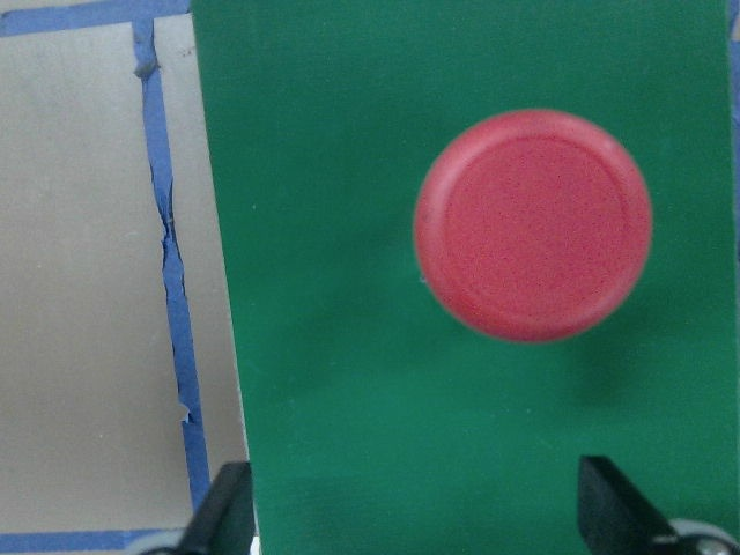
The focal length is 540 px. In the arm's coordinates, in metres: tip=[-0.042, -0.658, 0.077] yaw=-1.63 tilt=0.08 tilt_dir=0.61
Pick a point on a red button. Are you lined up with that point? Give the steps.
Red button: at (533, 226)
Spot straight below the gripper: (411, 463)
Gap right in the picture ≈ 0.031 m
Gap up in the picture ≈ 0.071 m
Picture right, in the arm's axes = (cos(yaw), sin(yaw)) = (cos(-1.63), sin(-1.63)) = (-0.059, -0.998)
Picture up, in the arm's axes = (-sin(yaw), cos(yaw)) = (0.998, -0.059)
Move = gap right · picture right + gap up · picture up = 0.031 · (-0.059, -0.998) + 0.071 · (0.998, -0.059) = (0.069, -0.035) m
New position = tip + move = (-0.042, -0.658) + (0.069, -0.035) = (0.027, -0.693) m
Distance to move = √(0.069² + (-0.035)²) = 0.077 m
Lined up (within 0.02 m)? 0.077 ≥ 0.02, so no
